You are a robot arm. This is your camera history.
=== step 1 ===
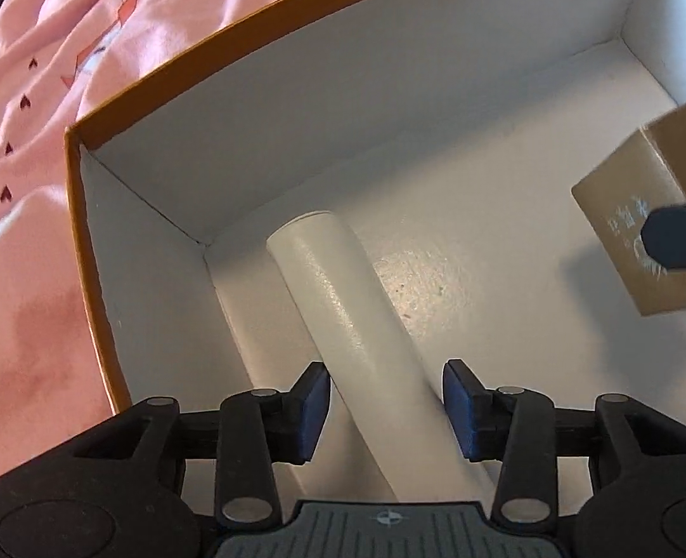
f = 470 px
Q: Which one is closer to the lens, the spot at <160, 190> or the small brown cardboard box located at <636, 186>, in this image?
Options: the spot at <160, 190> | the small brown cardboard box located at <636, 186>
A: the small brown cardboard box located at <636, 186>
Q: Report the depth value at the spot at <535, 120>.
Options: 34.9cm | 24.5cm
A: 24.5cm
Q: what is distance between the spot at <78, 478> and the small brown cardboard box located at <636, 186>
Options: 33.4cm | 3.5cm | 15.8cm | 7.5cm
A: 15.8cm
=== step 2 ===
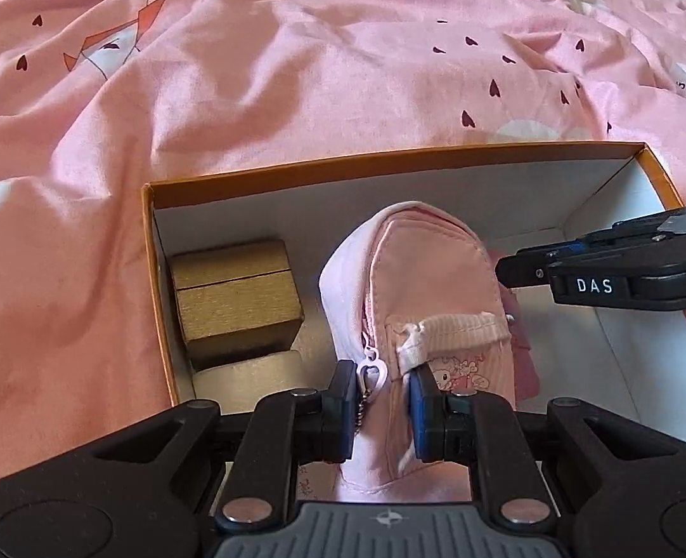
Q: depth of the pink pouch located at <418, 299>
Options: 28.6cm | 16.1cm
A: 16.1cm
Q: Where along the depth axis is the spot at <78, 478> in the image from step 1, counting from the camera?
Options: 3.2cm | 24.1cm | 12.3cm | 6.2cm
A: 6.2cm
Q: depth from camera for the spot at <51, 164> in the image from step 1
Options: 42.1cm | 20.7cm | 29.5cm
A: 29.5cm
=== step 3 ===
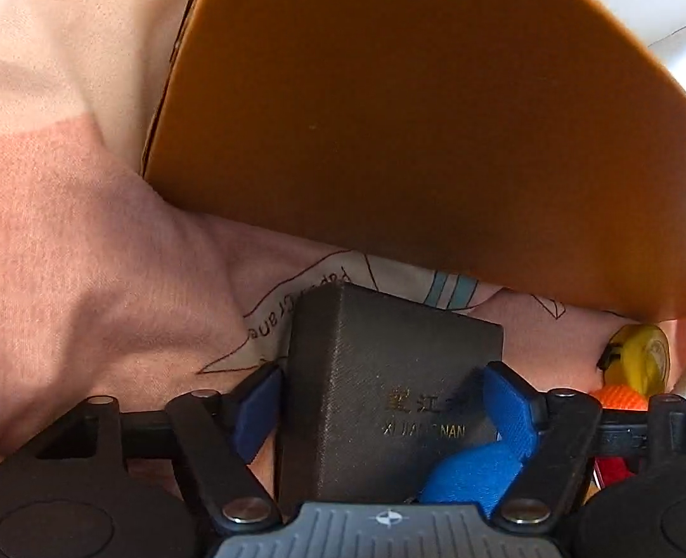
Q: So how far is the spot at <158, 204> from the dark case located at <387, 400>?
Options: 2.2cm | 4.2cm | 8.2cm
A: 8.2cm
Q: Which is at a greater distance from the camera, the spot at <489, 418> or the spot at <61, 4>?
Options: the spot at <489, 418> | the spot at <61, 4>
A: the spot at <489, 418>
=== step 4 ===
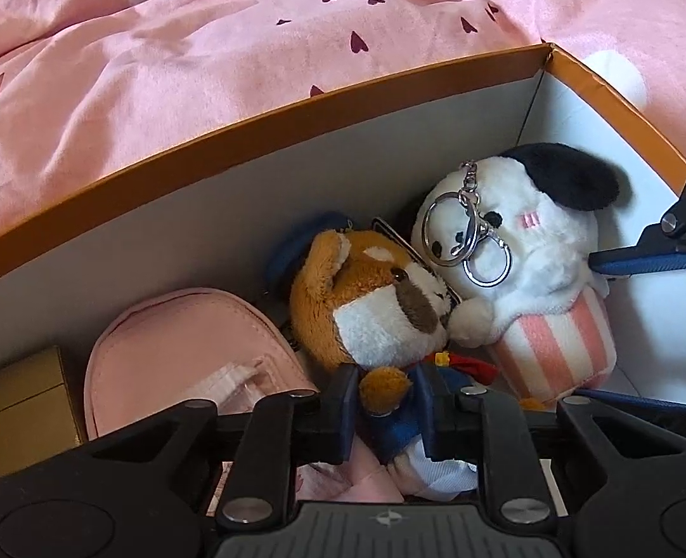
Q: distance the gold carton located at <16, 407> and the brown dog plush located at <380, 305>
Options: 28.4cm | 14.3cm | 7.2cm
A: 14.3cm
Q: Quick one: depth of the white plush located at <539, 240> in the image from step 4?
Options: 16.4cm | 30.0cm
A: 16.4cm
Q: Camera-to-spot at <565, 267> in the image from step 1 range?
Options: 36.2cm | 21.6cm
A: 21.6cm
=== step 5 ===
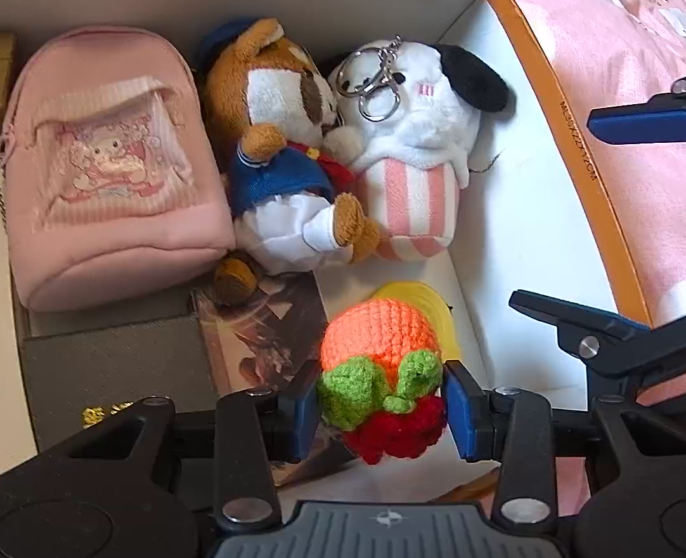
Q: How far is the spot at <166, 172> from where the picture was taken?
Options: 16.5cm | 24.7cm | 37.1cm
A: 16.5cm
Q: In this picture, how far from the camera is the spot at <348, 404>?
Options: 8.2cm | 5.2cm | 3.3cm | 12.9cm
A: 12.9cm
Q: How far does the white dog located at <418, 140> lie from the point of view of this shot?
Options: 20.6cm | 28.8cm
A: 20.6cm
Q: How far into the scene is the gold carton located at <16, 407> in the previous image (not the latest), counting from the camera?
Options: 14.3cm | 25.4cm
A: 14.3cm
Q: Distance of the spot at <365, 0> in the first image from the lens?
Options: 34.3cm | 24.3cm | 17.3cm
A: 17.3cm
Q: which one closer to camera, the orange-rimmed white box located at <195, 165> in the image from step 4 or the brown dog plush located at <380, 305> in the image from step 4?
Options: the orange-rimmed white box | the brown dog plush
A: the orange-rimmed white box
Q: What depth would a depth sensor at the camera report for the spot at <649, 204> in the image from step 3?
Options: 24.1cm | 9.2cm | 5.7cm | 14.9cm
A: 9.2cm
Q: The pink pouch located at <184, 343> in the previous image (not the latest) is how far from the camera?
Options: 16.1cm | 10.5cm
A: 16.1cm
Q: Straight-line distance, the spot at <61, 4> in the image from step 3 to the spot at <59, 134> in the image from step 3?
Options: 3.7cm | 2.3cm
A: 3.7cm
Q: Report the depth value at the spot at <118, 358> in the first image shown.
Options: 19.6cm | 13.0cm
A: 13.0cm
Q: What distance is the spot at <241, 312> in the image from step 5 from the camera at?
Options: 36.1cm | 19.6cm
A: 19.6cm
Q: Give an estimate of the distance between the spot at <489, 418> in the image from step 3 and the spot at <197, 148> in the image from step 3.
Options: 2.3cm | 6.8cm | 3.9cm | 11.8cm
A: 11.8cm
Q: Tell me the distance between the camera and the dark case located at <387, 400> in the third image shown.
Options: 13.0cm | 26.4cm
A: 13.0cm
